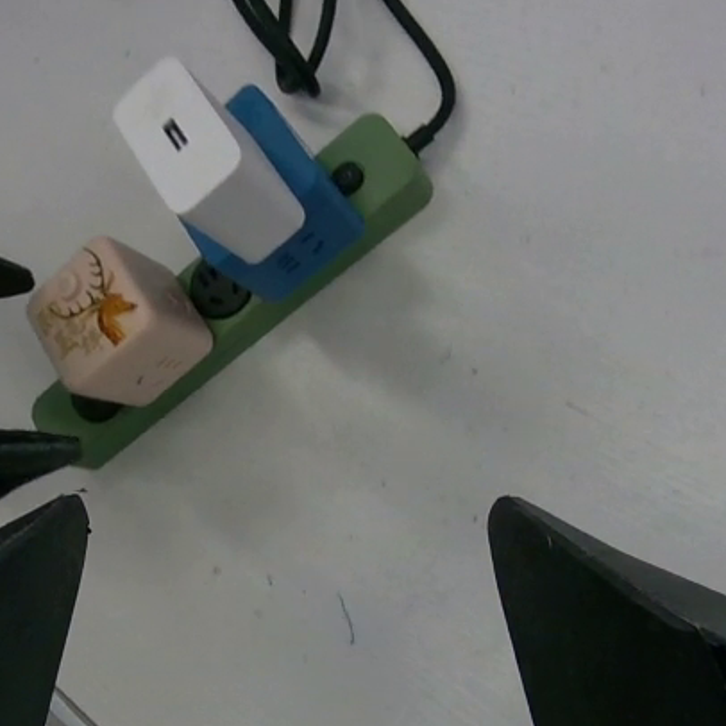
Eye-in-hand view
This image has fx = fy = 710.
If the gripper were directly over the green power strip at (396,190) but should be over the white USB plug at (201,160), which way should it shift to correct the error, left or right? Left
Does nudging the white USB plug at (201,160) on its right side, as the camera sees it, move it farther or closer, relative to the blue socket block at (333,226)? Farther
